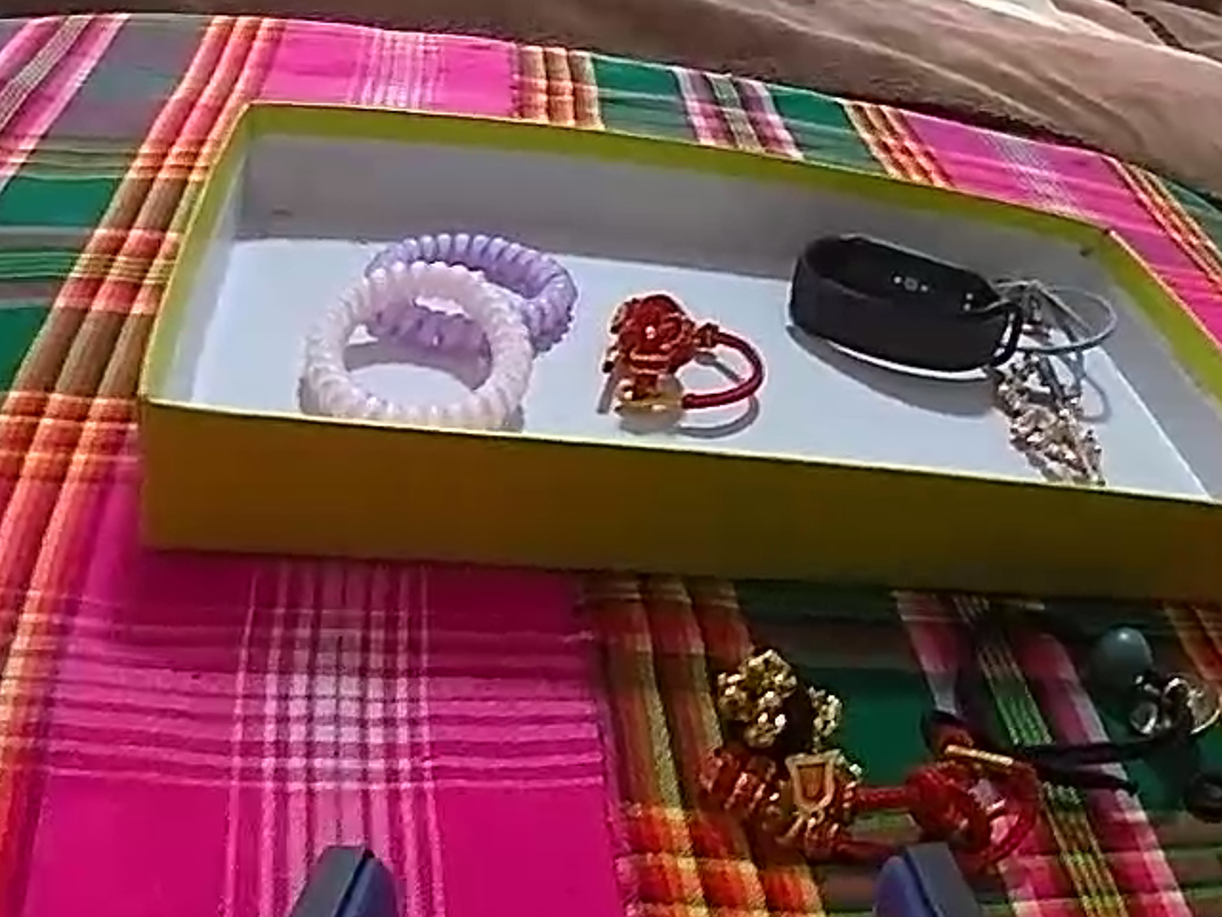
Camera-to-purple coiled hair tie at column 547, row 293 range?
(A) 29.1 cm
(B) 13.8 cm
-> A
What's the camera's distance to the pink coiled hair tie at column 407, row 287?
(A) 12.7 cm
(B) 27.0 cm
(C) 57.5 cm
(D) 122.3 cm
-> B
